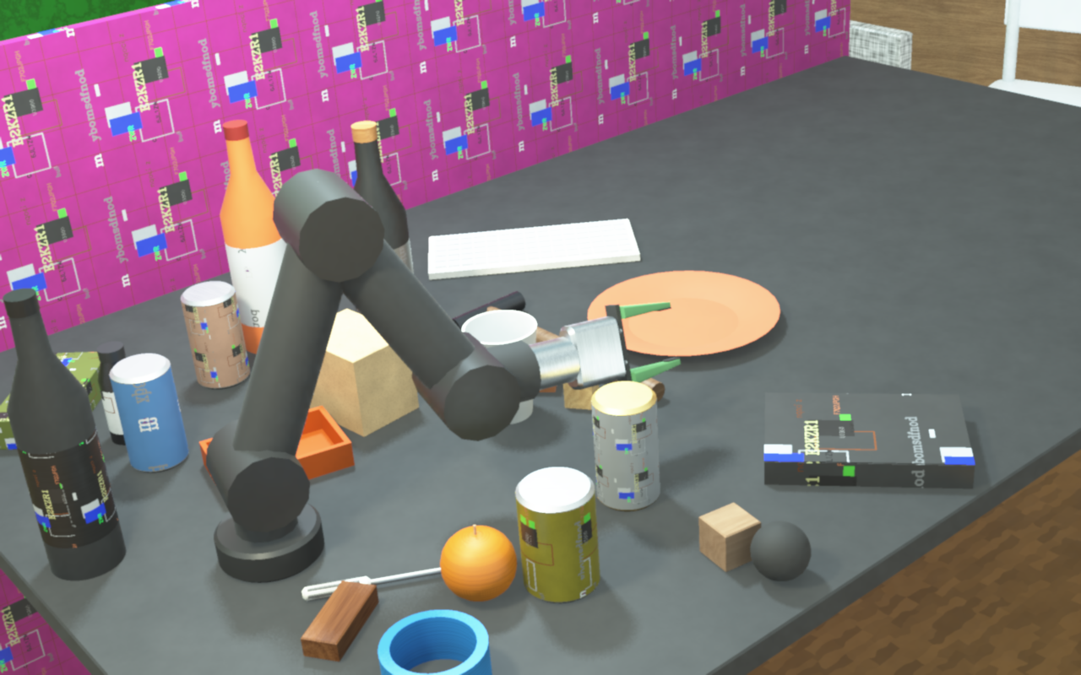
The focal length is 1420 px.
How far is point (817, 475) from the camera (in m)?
1.48
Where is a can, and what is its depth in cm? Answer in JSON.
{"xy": [558, 534], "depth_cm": 130.0}
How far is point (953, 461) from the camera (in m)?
1.46
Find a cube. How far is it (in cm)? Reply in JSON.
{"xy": [727, 536], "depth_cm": 134.7}
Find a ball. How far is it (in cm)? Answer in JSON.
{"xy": [780, 551], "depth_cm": 131.5}
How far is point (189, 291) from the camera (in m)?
1.74
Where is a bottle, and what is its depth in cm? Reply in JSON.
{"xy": [60, 452], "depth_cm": 136.3}
